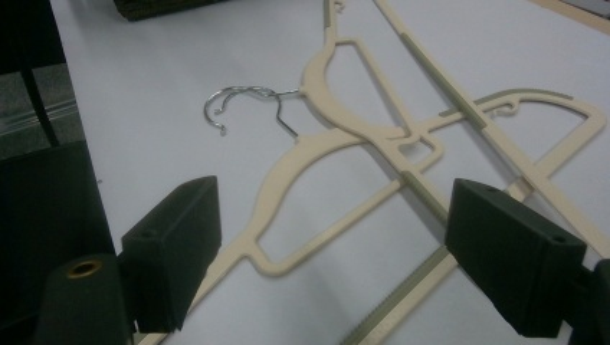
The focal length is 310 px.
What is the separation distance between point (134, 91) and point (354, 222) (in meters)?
0.214

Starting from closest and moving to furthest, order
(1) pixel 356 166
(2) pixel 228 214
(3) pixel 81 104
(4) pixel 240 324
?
1. (4) pixel 240 324
2. (2) pixel 228 214
3. (1) pixel 356 166
4. (3) pixel 81 104

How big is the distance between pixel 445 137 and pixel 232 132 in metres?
0.161

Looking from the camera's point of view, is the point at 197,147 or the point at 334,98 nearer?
the point at 197,147

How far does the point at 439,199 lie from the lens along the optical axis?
0.199 m

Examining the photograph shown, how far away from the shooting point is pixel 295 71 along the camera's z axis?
0.285 m

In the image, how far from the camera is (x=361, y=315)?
157mm

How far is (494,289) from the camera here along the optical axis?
7.8cm

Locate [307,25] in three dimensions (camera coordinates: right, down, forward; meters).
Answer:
(0.003, -0.160, 0.338)

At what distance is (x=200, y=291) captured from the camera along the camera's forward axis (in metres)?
0.161

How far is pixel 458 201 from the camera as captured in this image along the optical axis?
0.300ft

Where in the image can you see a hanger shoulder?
[288, 168]

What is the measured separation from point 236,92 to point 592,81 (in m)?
0.319

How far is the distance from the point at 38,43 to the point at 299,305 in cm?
144.1

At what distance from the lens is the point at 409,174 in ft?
0.688

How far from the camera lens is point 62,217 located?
26.7 cm

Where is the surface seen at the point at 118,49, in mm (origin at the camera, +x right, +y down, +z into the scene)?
(-181, -120, 302)

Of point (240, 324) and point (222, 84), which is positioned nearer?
point (240, 324)
